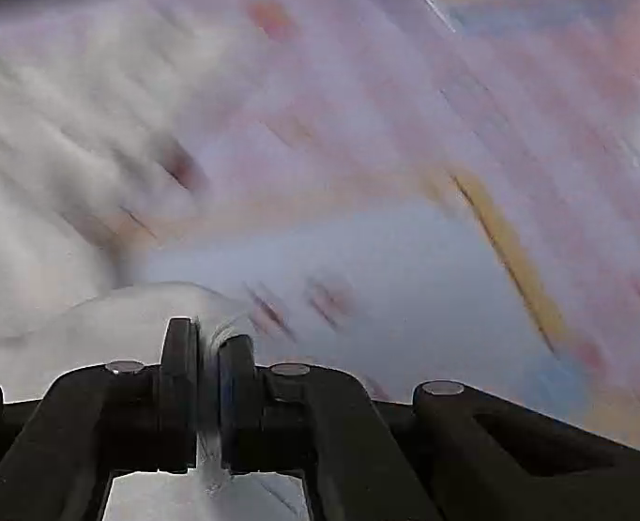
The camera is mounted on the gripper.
* **depth reading for pixel column 493, row 80 (m):** 0.47
* **pixel column 635, row 65 observed depth (m):** 0.43
* **pixel column 635, row 65 ↔ pixel column 15, row 292 distance (m):** 0.42
* **lens-to-pixel column 431, row 354 distance (m):** 0.33
* **depth reading for pixel column 15, row 292 (m):** 0.36
* **pixel column 581, row 169 depth from viewpoint (m):** 0.41
